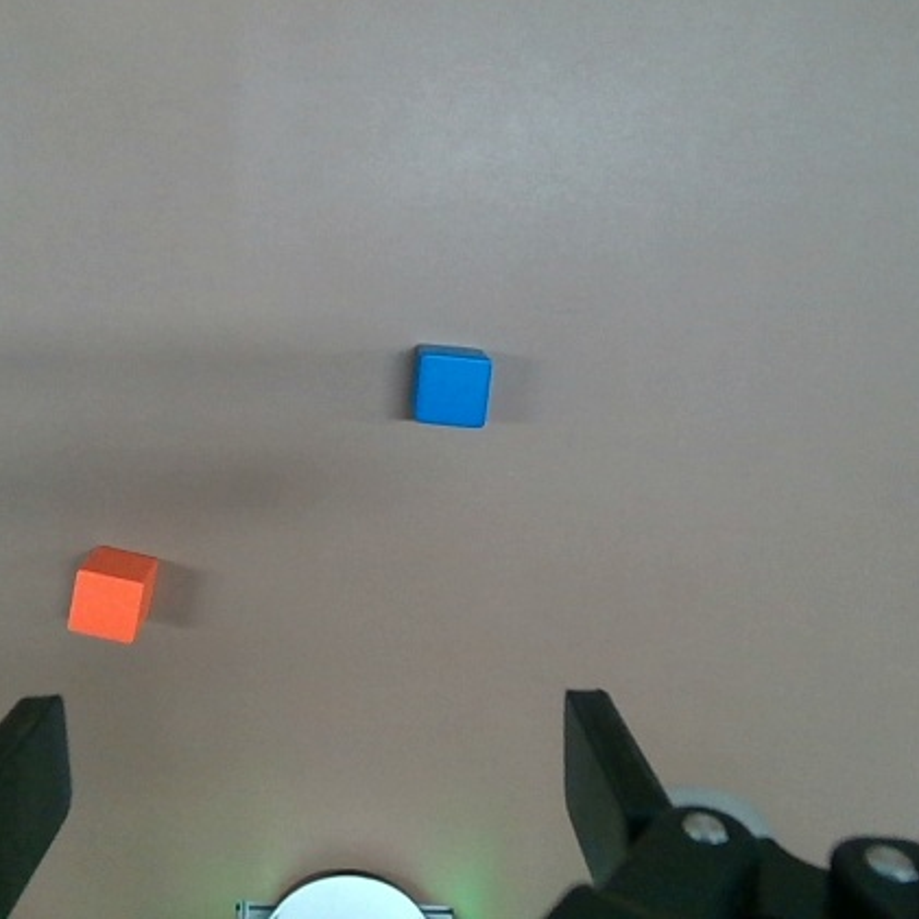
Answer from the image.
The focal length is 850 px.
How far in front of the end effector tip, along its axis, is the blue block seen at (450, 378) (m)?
approx. 0.426 m

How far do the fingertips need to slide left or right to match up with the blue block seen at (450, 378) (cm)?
right: 6.9 cm

